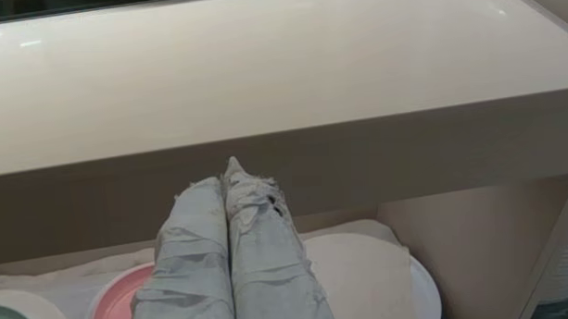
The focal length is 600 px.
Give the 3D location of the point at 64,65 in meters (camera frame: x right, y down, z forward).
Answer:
(-0.200, -0.087, 0.527)

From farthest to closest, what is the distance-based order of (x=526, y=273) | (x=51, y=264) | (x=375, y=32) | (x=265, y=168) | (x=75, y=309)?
(x=51, y=264)
(x=75, y=309)
(x=526, y=273)
(x=375, y=32)
(x=265, y=168)

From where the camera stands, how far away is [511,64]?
536 millimetres

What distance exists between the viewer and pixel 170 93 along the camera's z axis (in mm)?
489

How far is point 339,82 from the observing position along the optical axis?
508 millimetres

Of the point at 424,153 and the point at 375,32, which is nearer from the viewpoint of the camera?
the point at 424,153

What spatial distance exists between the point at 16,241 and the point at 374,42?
0.36m

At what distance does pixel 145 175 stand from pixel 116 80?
113 millimetres

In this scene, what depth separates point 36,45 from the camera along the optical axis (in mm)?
556

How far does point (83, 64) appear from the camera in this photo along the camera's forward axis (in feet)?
1.73

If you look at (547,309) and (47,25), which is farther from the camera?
(547,309)

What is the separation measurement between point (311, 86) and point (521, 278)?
14.31 inches

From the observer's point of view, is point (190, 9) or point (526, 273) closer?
point (190, 9)

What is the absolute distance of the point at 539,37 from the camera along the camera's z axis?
0.57 metres

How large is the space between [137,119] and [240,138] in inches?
3.30

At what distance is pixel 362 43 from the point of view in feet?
1.84

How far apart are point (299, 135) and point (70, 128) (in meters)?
0.18

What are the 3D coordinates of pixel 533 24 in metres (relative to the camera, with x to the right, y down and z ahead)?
(0.217, -0.119, 0.595)

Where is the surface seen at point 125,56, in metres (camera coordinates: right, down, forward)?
(-0.146, -0.094, 0.540)

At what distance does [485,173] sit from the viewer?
54.8 centimetres

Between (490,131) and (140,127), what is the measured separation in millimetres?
279

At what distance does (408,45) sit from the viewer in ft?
1.83

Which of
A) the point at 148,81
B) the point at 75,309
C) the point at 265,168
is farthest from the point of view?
the point at 75,309
